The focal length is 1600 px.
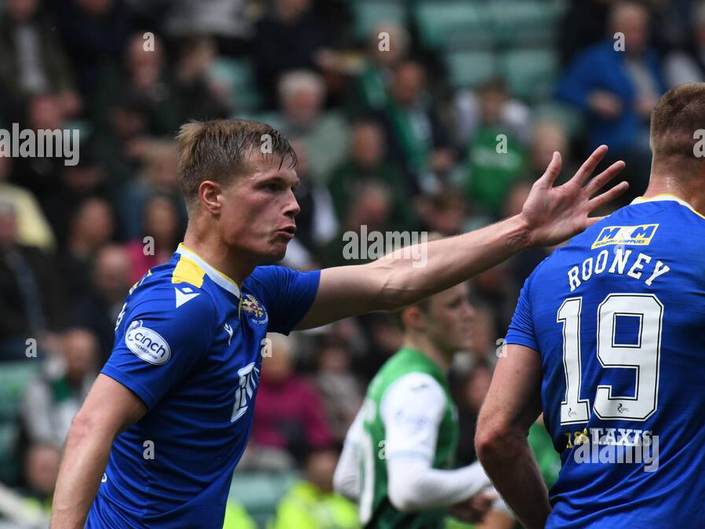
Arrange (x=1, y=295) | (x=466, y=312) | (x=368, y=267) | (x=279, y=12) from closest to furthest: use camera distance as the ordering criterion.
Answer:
(x=368, y=267) → (x=466, y=312) → (x=1, y=295) → (x=279, y=12)

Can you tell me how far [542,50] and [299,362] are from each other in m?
4.85

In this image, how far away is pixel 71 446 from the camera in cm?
469

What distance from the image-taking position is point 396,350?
1158 centimetres

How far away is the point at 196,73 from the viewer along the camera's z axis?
1302cm

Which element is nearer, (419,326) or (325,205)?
(419,326)

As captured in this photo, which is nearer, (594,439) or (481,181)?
(594,439)

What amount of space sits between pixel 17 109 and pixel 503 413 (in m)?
8.07

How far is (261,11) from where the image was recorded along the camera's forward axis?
14281 mm

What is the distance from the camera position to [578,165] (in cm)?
1351

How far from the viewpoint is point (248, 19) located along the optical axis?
14.3 m

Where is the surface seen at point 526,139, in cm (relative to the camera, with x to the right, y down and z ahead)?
(147, -106, 1351)

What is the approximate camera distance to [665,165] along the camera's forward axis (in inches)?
198

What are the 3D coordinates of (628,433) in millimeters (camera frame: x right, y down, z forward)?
(830, 508, 4791)

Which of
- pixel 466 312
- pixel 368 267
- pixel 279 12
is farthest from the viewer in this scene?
pixel 279 12

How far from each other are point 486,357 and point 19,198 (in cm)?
371

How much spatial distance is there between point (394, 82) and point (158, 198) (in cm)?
278

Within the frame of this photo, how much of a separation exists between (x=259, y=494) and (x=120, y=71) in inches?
161

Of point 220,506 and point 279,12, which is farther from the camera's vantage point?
point 279,12

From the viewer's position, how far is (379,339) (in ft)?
38.7

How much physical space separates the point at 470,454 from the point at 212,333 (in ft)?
17.5

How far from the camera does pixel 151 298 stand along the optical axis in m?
4.94

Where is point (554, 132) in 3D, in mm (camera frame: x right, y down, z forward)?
(1686, -1101, 13326)
